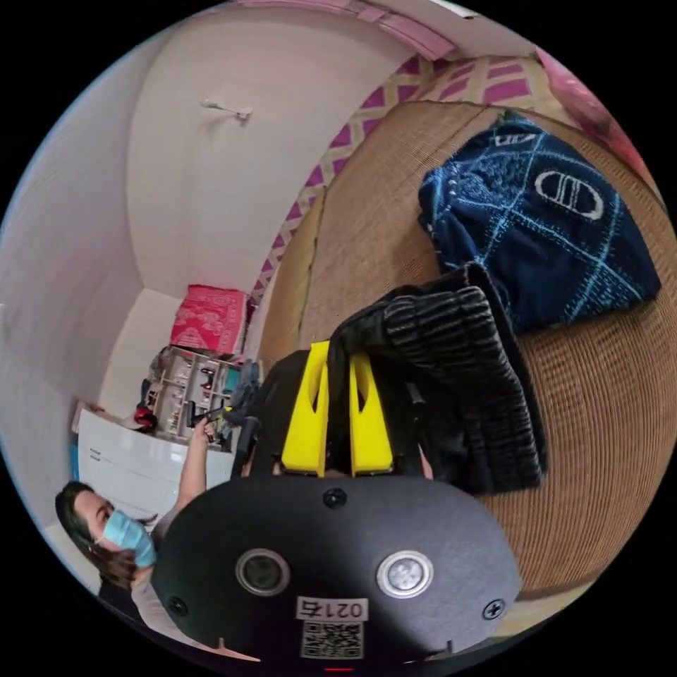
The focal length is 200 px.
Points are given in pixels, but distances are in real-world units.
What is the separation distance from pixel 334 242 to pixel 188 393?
3.119 m

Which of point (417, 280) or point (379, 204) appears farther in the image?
point (379, 204)

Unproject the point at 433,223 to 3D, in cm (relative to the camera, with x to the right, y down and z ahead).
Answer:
(15.6, -20.4, 28.1)

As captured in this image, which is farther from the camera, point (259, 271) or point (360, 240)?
point (259, 271)

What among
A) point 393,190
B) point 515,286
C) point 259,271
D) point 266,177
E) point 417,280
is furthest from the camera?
point 259,271

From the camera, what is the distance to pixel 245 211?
5.714 feet

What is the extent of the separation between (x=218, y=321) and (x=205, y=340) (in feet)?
1.162

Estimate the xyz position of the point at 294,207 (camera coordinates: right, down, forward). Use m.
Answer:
(-0.478, -1.392, 1.734)

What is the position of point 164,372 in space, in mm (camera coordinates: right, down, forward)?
(-2703, 438, 2325)

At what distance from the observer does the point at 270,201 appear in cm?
167.1

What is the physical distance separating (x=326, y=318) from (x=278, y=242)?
6.457 feet

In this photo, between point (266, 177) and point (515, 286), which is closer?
point (515, 286)

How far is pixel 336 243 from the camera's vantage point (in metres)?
0.836

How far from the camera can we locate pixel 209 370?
2779 millimetres

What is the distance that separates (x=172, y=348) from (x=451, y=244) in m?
3.597

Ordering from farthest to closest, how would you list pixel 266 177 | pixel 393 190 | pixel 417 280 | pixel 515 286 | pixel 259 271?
pixel 259 271
pixel 266 177
pixel 393 190
pixel 417 280
pixel 515 286

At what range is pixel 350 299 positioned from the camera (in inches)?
23.18

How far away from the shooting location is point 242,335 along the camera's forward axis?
2.885 metres

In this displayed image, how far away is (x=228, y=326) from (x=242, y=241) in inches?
51.42

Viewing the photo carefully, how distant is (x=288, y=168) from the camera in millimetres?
1364

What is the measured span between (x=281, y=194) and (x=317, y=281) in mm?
1479

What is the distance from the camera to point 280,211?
1791 millimetres

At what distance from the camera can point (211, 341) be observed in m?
2.635
